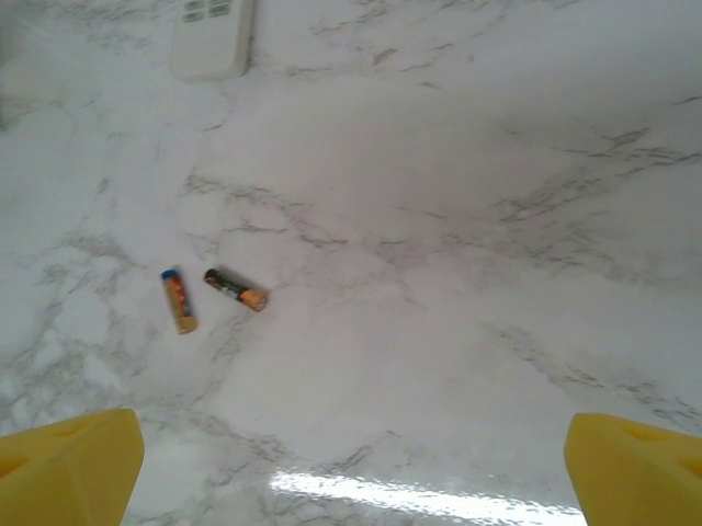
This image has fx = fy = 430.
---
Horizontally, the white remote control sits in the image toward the left.
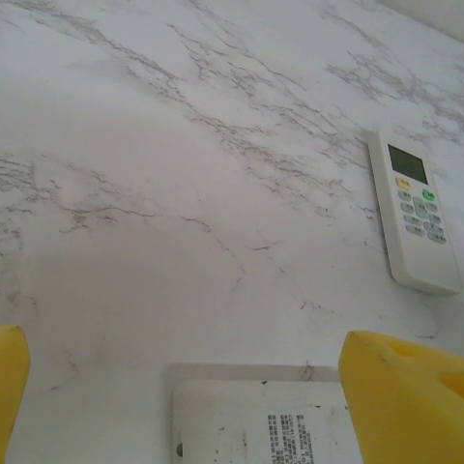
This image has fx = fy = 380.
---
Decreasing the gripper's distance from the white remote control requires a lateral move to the right.
